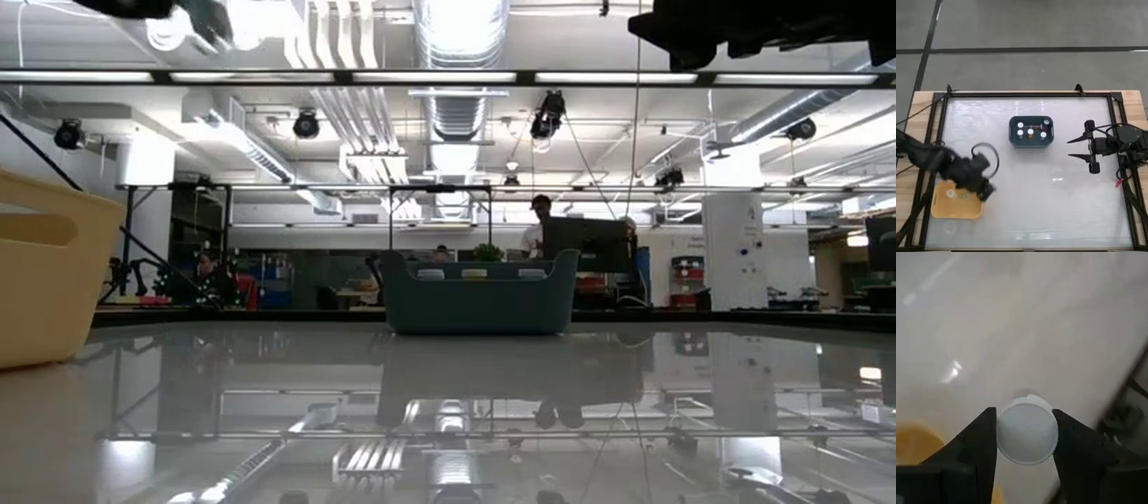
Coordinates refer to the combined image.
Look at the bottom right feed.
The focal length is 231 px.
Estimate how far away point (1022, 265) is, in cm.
32.7
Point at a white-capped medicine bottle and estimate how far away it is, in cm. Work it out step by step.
Position in the image: (1028, 434)
Edge pixels: (1027, 395), (1027, 465)
Size in pixels = 465 - 395 = 70 px
Real size: about 2.8 cm
Distance = focal length * real size / size in pixels = 231 * 2.8 / 70 = 9.2 cm
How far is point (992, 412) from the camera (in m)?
0.101
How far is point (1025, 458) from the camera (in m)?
0.091
